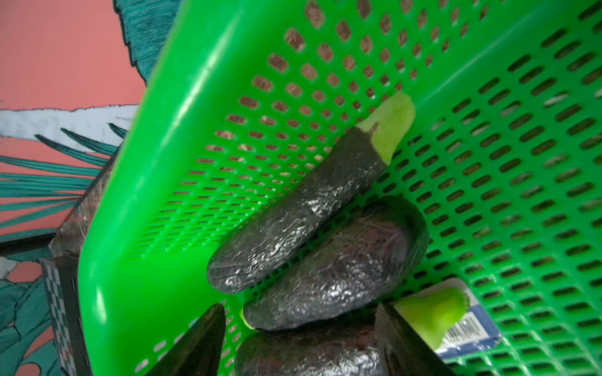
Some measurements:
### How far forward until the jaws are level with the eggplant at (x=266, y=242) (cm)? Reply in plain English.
The approach-axis offset between the TCP and the eggplant at (x=266, y=242) is 3.9 centimetres.

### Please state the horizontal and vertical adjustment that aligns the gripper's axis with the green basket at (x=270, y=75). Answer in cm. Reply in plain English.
Aligning the claw with the green basket at (x=270, y=75) in the end effector's frame takes 1.0 centimetres left and 8.9 centimetres up.

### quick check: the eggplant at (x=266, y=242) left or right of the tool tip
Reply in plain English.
To reach the eggplant at (x=266, y=242), the hand has to go left.

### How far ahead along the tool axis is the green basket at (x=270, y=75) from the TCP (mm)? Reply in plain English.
Ignoring sideways offset, the green basket at (x=270, y=75) is ahead of the fingertips along the approach axis by 13 millimetres.

